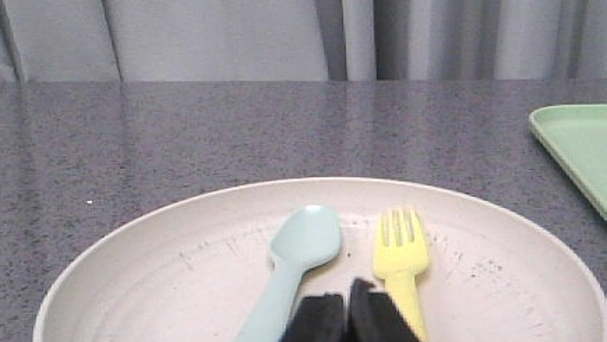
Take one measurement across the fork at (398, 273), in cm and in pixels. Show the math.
Actual span ≈ 2.2 cm
Endpoints: (373, 272), (421, 275)
Apparent span = √((421 − 373)² + (275 − 272)²) = 48 px
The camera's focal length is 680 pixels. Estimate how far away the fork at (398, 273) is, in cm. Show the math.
Depth = focal length × actual span / apparent span = 680 × 2.2 / 48 = 31.2 cm
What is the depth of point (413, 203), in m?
0.34
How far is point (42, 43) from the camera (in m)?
0.62
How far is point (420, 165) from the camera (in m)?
0.44
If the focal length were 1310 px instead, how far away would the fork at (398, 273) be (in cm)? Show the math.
Depth = focal length × actual span / apparent span = 1310 × 2.2 / 48 = 60.0 cm
